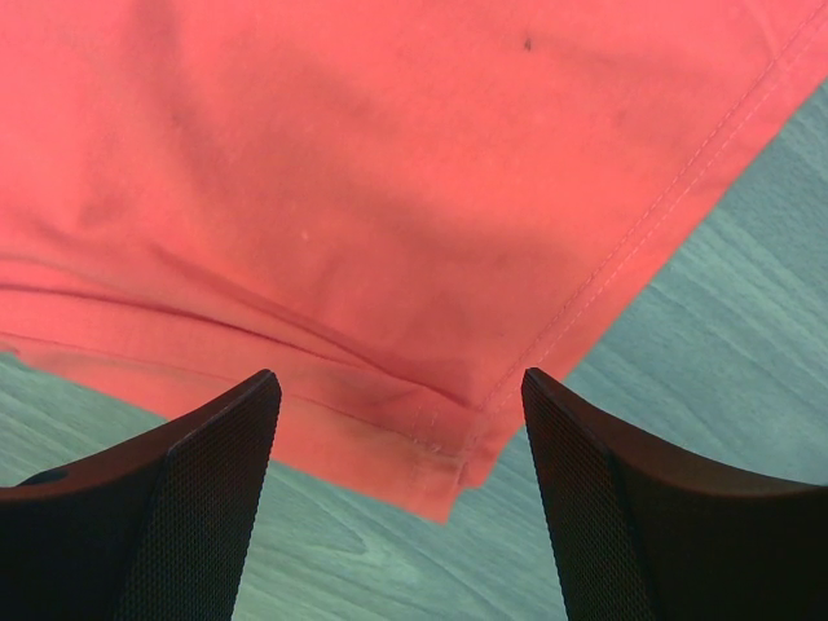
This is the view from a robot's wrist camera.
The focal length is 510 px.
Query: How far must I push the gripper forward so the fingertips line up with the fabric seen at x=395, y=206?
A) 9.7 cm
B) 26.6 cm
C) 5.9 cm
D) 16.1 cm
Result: C)
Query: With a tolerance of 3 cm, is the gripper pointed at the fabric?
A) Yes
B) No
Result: A)
